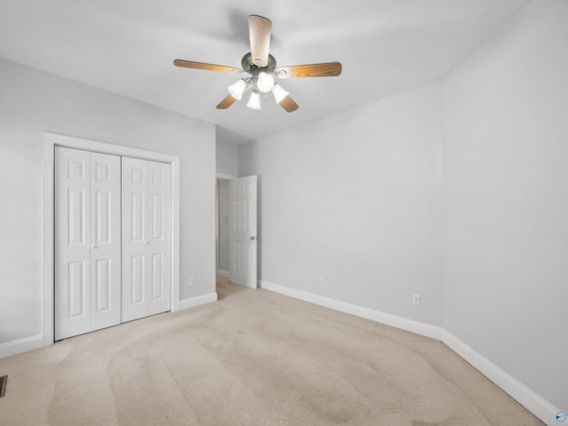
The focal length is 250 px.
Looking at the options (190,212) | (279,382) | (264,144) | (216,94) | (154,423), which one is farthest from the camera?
(264,144)

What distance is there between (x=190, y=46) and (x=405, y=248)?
3.01 metres

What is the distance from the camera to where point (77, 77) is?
2511 millimetres

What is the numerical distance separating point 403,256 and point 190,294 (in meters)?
2.90

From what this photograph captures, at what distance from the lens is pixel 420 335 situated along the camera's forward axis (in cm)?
277

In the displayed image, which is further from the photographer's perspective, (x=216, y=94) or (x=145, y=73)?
(x=216, y=94)

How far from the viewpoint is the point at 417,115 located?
2.84 m

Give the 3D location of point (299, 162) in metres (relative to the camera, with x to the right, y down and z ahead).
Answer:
(0.25, -0.83, 4.02)

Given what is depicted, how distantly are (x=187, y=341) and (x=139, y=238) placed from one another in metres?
1.41

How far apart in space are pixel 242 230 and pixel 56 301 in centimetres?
277

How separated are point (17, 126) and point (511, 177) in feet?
14.1

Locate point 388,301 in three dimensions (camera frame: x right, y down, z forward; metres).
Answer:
(1.27, 1.08, 3.04)

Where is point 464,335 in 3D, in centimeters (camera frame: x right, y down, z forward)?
(167, 114, 235)

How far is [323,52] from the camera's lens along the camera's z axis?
219 centimetres

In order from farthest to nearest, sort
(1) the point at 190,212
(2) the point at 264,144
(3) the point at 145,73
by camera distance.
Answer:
1. (2) the point at 264,144
2. (1) the point at 190,212
3. (3) the point at 145,73

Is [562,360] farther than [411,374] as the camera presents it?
No

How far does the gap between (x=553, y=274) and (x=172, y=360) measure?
115 inches

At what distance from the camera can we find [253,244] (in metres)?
4.46

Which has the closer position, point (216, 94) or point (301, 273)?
point (216, 94)

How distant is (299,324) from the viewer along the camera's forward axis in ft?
9.86

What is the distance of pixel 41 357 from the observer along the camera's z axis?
7.15ft

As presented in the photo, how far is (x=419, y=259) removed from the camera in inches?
111

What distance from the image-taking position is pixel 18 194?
7.36ft
